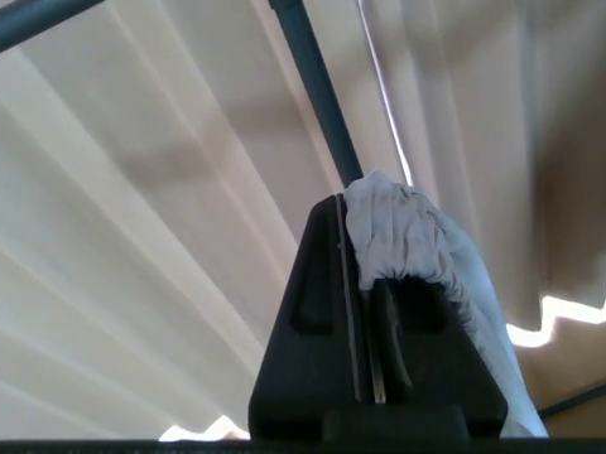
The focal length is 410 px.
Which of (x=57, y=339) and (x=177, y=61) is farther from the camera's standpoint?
(x=57, y=339)

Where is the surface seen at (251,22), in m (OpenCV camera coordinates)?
(-0.055, -0.224, 0.449)

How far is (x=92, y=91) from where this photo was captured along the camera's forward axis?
467 millimetres

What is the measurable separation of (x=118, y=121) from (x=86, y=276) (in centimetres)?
27.4

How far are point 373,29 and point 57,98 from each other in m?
0.362

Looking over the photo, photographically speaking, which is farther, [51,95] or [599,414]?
[599,414]

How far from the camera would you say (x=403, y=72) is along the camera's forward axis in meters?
0.497

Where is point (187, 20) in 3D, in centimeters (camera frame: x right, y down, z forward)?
(-12.2, -21.9, 43.7)

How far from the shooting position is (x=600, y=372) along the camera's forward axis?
915 mm

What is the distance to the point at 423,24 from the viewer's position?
0.465 metres

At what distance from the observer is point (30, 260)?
0.608 metres

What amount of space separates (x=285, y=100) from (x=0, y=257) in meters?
0.464

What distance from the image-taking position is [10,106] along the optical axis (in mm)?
464

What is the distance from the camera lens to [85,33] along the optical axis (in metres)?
0.430

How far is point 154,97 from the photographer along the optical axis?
1.578ft

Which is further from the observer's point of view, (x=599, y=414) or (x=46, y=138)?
(x=599, y=414)

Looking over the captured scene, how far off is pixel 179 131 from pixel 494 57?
0.400m

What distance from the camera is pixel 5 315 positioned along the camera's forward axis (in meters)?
0.679

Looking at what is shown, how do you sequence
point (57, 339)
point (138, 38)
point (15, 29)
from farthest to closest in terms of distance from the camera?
1. point (57, 339)
2. point (138, 38)
3. point (15, 29)

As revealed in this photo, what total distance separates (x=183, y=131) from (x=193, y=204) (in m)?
0.112

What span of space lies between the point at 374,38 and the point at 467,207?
324 millimetres

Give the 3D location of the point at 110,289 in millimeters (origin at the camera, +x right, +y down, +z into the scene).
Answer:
(-305, 99, 664)

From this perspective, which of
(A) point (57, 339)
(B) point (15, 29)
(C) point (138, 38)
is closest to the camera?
(B) point (15, 29)
